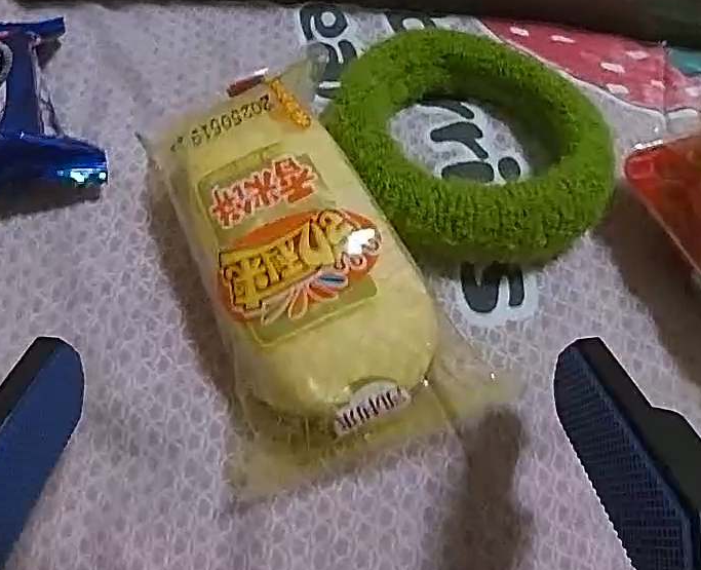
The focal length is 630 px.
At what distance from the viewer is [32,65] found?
0.149m

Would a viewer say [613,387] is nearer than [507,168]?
Yes

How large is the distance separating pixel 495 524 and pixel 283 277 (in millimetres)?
71

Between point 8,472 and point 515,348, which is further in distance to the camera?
point 515,348

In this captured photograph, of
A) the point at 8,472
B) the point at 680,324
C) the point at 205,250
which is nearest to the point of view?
the point at 8,472

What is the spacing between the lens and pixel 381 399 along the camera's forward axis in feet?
0.398

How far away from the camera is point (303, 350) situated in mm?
122

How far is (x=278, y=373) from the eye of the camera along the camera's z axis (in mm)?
123

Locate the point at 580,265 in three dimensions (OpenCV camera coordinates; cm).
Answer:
(6.0, -0.4, 16.0)

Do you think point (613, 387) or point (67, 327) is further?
point (67, 327)

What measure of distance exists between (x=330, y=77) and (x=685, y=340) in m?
0.129

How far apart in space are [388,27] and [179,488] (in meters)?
0.157

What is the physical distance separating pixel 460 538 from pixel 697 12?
205mm

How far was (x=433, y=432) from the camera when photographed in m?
0.140

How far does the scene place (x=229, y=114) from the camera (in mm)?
142

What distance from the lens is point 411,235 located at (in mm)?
151

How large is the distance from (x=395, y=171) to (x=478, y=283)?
0.035 metres

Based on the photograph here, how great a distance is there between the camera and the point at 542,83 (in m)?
0.171

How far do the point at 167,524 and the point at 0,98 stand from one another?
0.112 m

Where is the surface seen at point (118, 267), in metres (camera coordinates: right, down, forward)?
(-0.057, -0.003, 0.150)

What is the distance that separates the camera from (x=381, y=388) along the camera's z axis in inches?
4.79

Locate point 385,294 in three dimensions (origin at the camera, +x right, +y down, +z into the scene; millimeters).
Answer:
(7, 2, 127)

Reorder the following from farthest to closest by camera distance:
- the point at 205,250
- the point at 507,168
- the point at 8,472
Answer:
1. the point at 507,168
2. the point at 205,250
3. the point at 8,472
